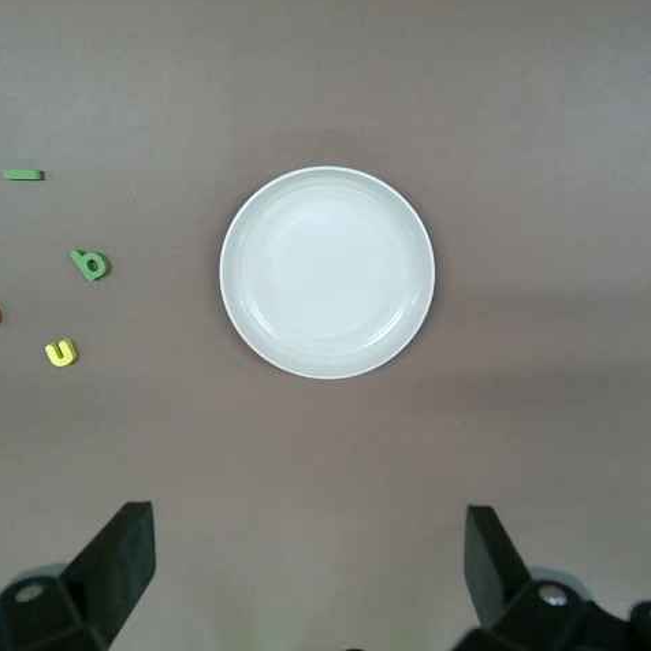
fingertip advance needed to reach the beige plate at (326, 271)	353 mm
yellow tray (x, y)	not in frame
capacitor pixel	not found
